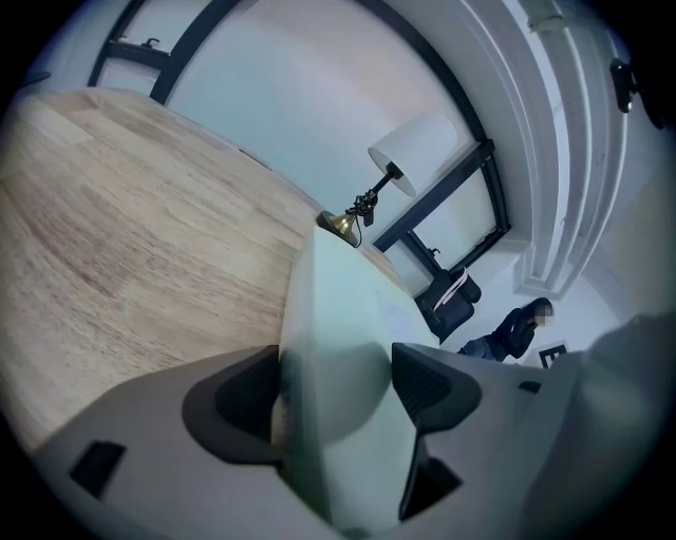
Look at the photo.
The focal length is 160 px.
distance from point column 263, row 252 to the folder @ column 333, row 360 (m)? 0.149 metres
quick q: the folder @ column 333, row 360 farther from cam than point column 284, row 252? No
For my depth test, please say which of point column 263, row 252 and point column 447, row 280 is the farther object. Point column 447, row 280
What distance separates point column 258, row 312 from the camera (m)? 0.123 metres
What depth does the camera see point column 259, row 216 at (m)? 0.216 metres
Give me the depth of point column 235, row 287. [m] 0.122 metres
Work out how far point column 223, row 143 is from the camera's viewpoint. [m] 0.297 metres
